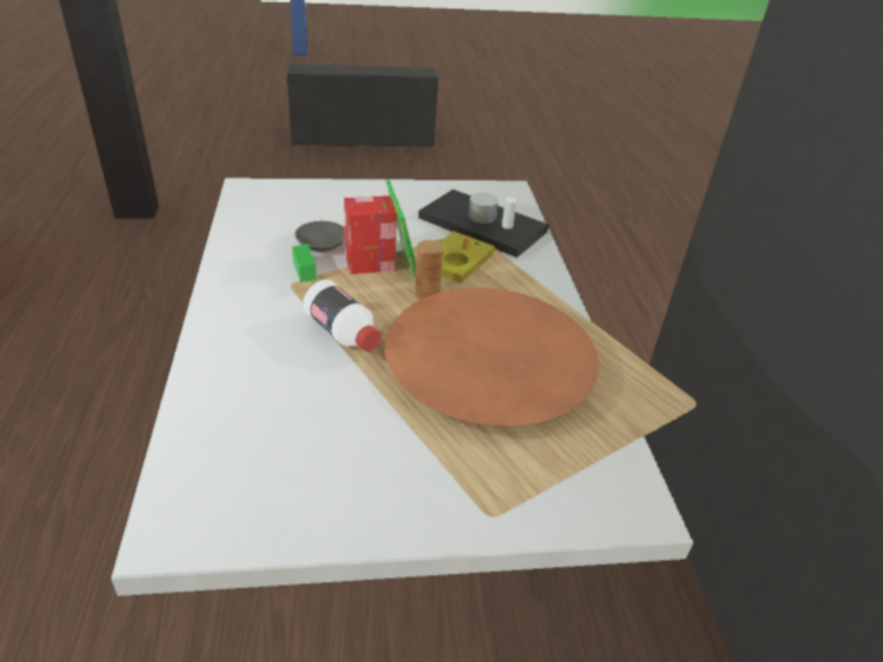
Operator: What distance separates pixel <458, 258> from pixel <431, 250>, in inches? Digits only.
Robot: 5.1
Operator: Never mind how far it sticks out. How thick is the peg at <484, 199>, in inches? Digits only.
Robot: 1.7
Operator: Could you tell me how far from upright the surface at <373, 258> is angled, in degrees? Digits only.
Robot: 0
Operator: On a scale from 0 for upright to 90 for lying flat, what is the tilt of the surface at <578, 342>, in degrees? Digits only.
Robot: 78
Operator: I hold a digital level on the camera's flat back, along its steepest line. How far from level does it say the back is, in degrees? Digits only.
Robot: 52
